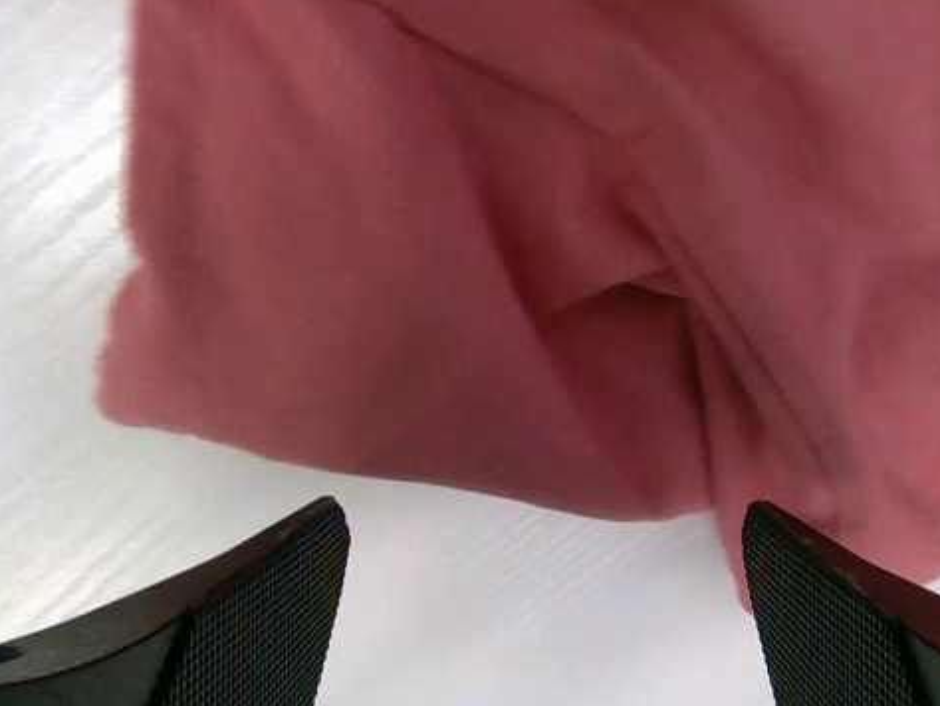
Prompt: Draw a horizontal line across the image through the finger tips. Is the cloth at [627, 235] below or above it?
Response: Above.

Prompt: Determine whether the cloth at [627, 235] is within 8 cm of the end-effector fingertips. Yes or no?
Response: Yes.

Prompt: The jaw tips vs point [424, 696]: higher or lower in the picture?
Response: Higher.

